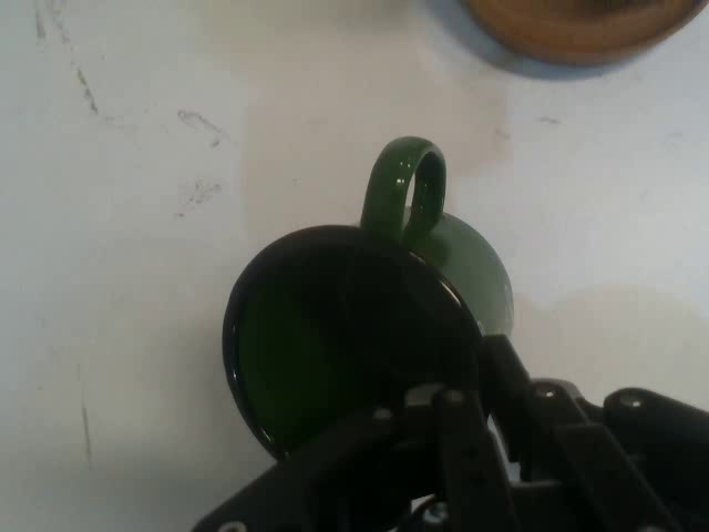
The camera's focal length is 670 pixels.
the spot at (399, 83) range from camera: 35.9cm
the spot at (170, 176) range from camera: 36.2cm
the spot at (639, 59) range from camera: 35.2cm
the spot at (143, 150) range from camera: 36.5cm
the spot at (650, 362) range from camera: 33.3cm
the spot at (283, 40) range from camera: 36.7cm
